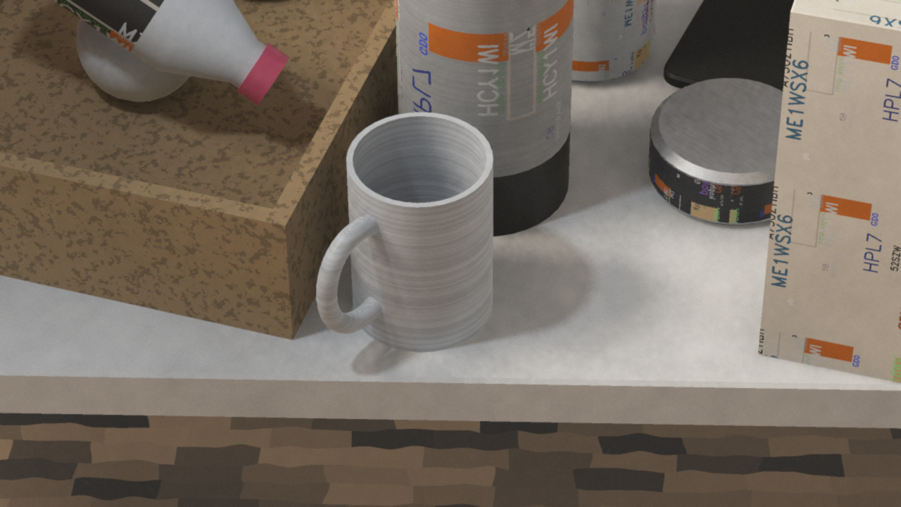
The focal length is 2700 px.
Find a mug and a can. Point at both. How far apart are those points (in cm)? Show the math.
Mug: pixel (414, 246), depth: about 126.8 cm
Can: pixel (717, 150), depth: about 137.2 cm
Offset across the image: about 16.0 cm
Depth offset = 137.2 - 126.8 = 10.4 cm
Straight-line distance = sqrt(offset across the image^2 + depth offset^2) = sqrt(16.0^2 + 10.4^2) = 19.1 cm
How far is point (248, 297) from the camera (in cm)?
131.2
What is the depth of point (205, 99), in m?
1.456
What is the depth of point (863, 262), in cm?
125.3
